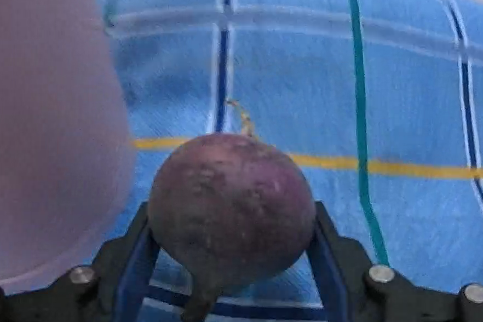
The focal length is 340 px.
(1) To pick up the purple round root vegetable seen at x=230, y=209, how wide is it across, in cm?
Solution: Close to 4.4 centimetres.
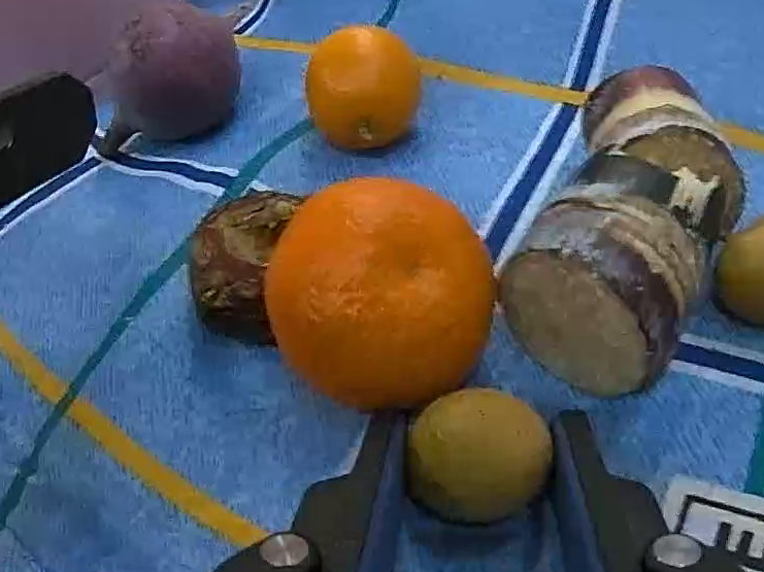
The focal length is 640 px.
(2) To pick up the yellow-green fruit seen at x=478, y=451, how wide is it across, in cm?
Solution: Close to 2.6 centimetres.
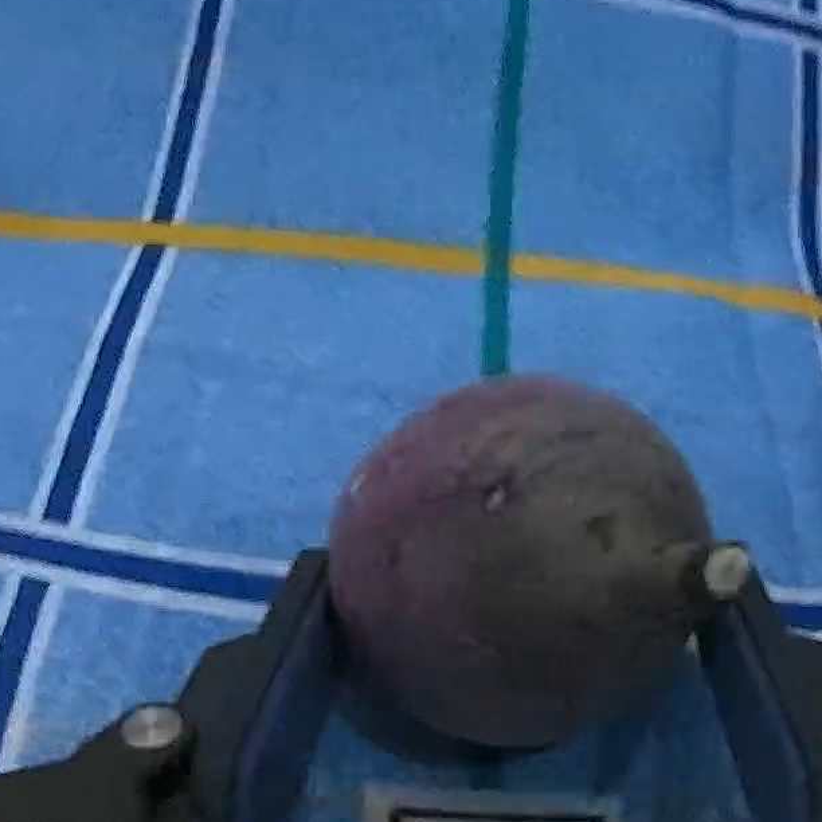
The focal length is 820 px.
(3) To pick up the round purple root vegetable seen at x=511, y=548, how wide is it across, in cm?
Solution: Close to 4.9 centimetres.
